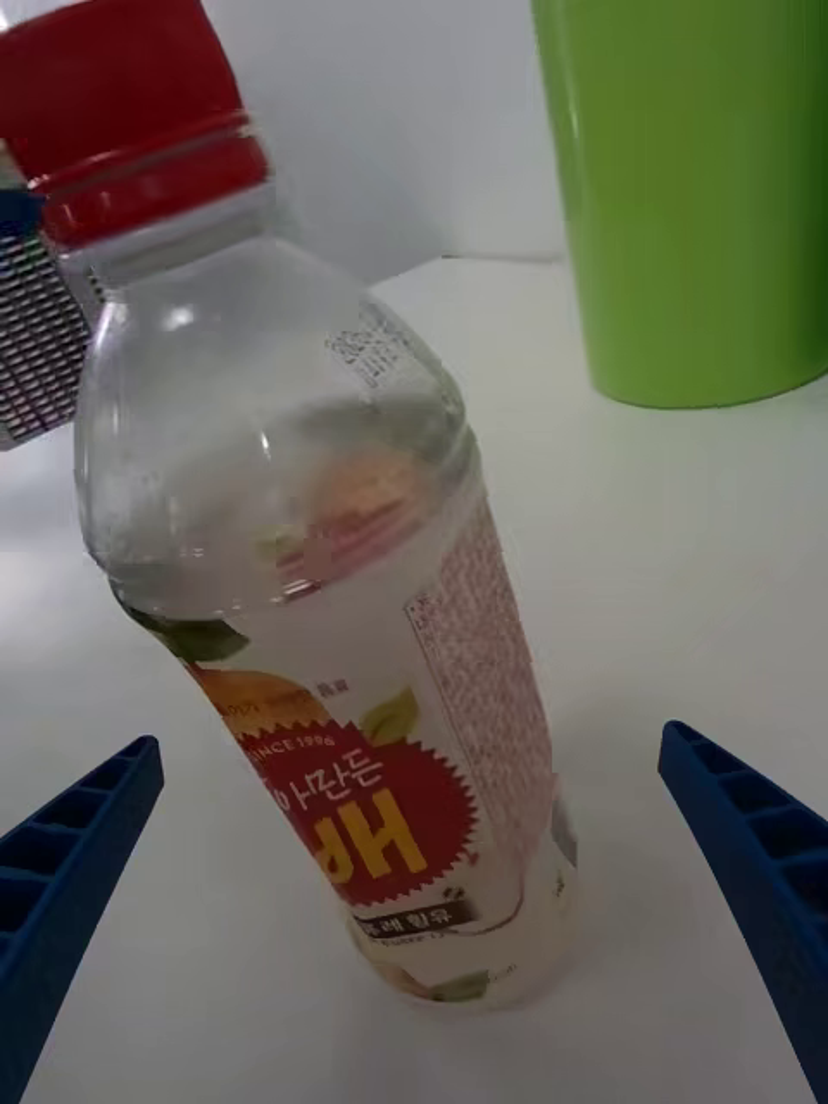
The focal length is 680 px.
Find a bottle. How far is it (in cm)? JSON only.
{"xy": [250, 457], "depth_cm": 9.0}
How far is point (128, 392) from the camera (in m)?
0.09
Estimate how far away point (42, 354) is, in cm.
260.3
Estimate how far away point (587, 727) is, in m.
0.23
